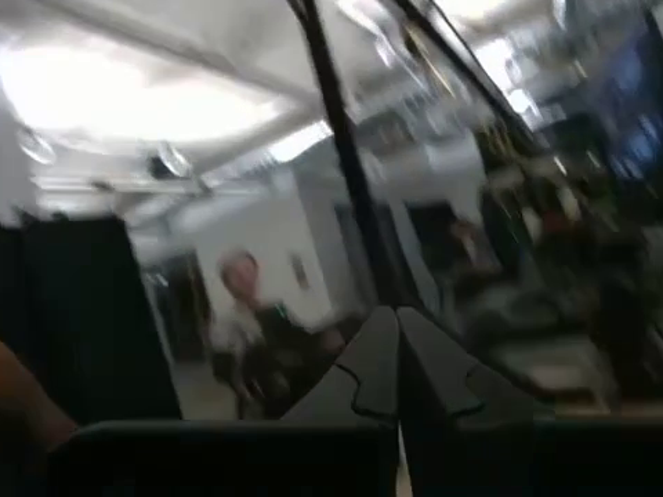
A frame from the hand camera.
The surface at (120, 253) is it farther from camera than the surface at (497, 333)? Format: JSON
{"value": true}
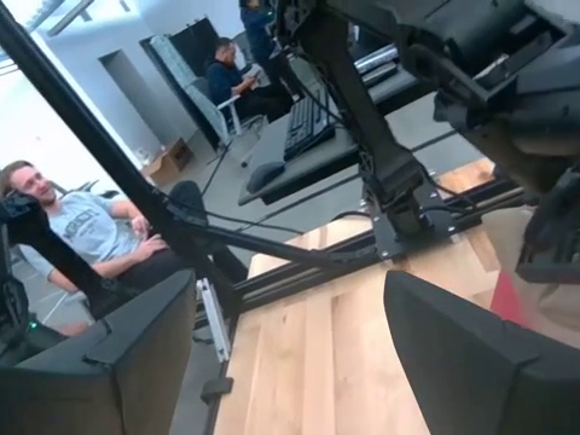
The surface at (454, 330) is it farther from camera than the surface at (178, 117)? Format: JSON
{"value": false}
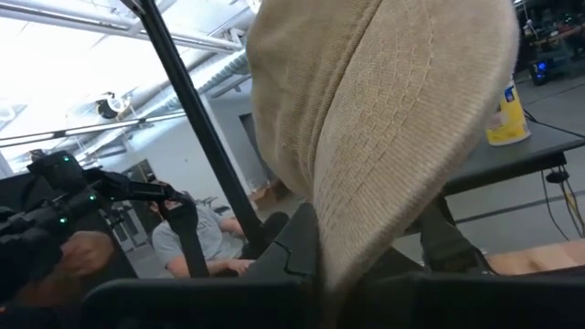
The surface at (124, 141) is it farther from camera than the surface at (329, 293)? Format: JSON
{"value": true}
